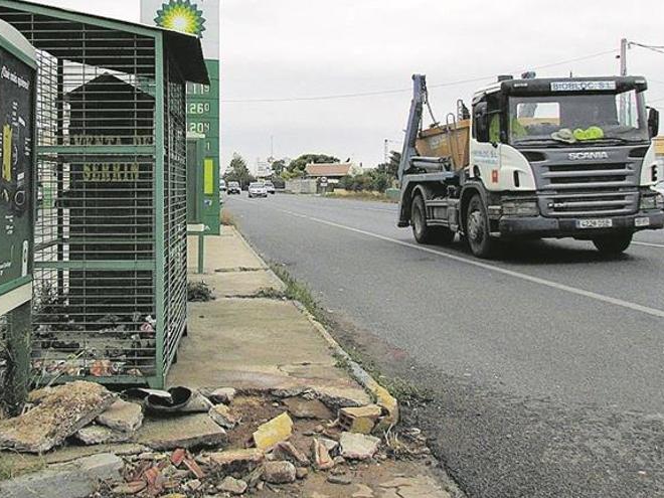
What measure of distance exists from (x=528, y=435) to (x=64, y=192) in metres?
3.19

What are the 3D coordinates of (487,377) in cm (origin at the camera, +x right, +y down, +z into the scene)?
(116, 96, 604)

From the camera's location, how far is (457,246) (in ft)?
53.8

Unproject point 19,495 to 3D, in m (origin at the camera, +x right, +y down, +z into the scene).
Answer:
(-1.30, 1.03, 3.30)

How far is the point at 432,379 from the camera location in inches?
236

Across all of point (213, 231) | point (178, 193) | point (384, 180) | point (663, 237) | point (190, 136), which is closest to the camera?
point (178, 193)

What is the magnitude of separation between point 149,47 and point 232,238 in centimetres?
1404

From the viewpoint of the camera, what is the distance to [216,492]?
11.8 feet

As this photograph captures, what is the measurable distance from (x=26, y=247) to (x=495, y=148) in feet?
32.5

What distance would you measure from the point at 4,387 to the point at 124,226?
141 centimetres

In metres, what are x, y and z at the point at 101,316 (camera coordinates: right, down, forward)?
(-1.51, 0.44, 5.21)

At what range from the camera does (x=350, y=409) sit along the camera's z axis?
4.58 metres

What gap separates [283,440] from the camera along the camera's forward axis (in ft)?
13.7

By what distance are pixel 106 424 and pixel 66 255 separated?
1.54 metres

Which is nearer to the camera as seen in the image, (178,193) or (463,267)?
(178,193)

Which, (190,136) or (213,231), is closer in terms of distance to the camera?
(190,136)

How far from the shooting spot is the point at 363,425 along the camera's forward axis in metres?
4.48

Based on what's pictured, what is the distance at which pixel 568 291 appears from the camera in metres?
10.1

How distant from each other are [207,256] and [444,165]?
16.8 feet

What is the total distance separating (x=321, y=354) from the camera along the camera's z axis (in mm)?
6145

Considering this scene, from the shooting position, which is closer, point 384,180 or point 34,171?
point 34,171

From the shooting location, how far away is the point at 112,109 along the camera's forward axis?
501 centimetres

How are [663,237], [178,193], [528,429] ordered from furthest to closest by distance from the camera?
1. [663,237]
2. [178,193]
3. [528,429]
